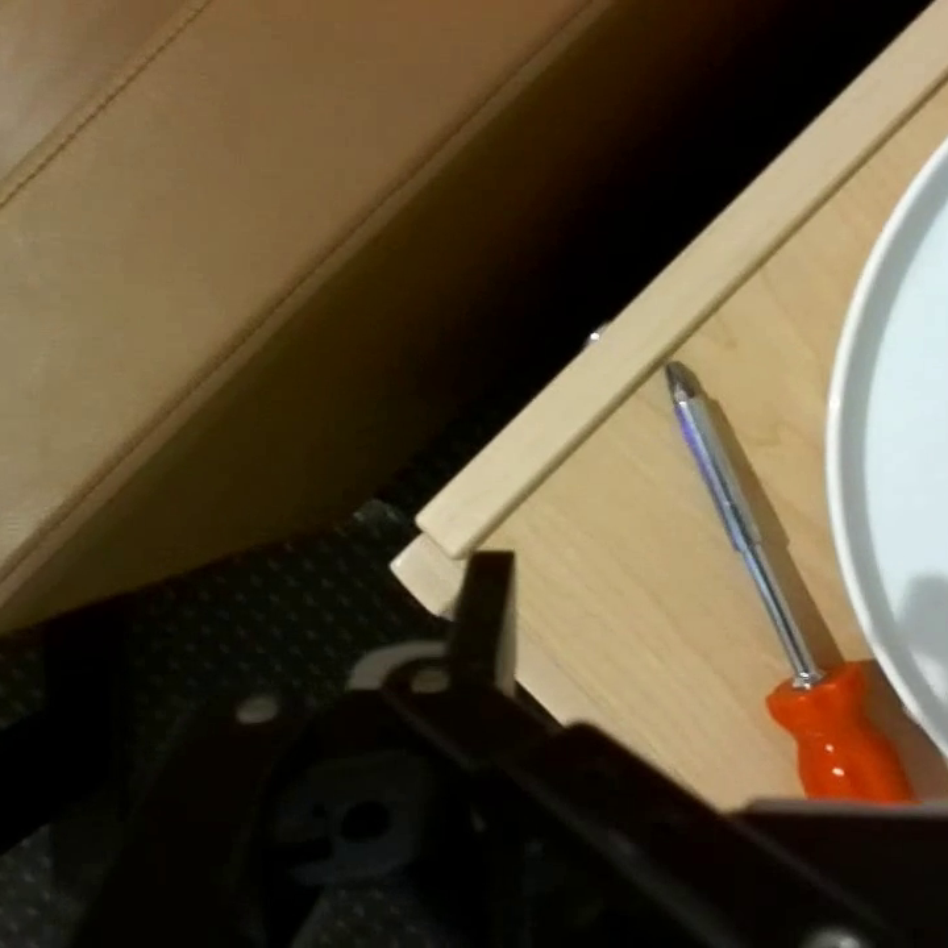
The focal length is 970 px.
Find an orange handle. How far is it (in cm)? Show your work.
Pixel: (845, 755)
Edges: (797, 763), (875, 731)
Size in the image = sqrt((875 - 797)^2 + (763 - 731)^2) = 84 px
Physical size ≈ 2.4 cm
Distance from the camera = focal length * physical size / size in the image = 970 * 2.4 / 84 = 27.7 cm
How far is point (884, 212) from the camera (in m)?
0.295
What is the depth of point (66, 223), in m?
0.335
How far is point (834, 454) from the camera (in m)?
0.283
